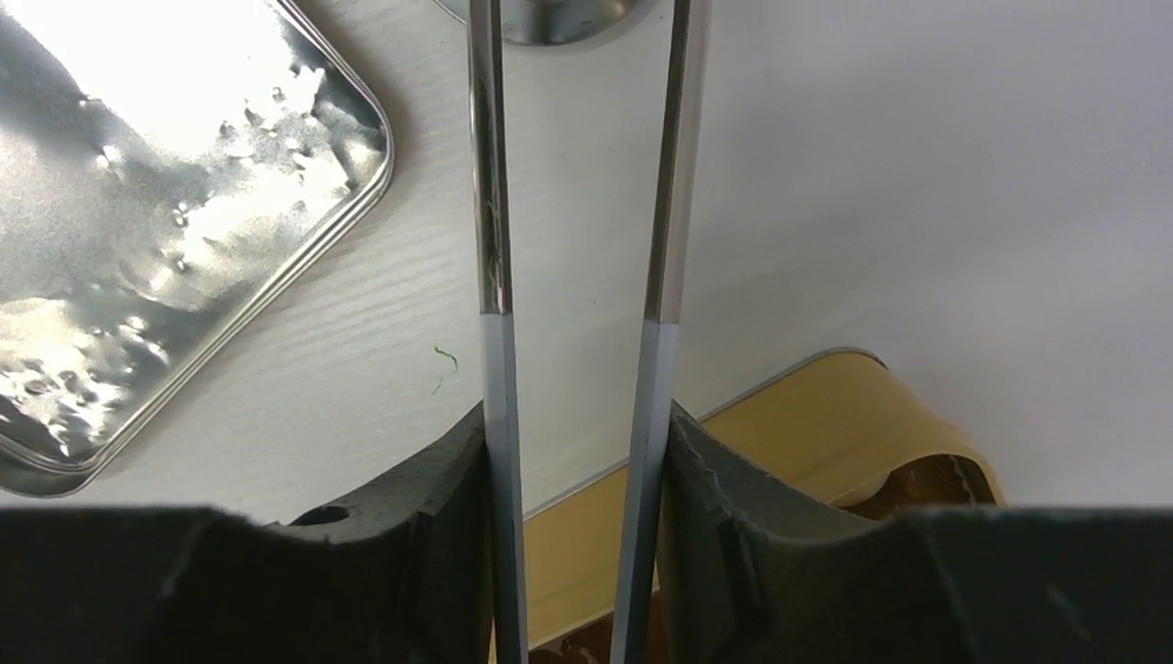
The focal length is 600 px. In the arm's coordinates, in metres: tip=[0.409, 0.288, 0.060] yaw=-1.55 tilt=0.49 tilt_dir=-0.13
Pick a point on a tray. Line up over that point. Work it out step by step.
Tray: at (197, 151)
Spot straight below the gripper: (566, 326)
Offset right in the picture ~ -0.101 m
Offset up in the picture ~ 0.056 m
Picture right, in the arm's axes = (cos(yaw), sin(yaw)) = (cos(-1.55), sin(-1.55)) = (0.021, -1.000)
Picture up, in the arm's axes = (-sin(yaw), cos(yaw)) = (1.000, 0.021)
Move = offset right * picture right + offset up * picture up = -0.101 * (0.021, -1.000) + 0.056 * (1.000, 0.021) = (0.054, 0.102) m
New position = tip + move = (0.409, 0.288) + (0.054, 0.102) = (0.463, 0.390) m
Length of the move = sqrt(0.054**2 + 0.102**2) = 0.115 m
Lined up already (within 0.02 m)? 0.115 >= 0.02, so no
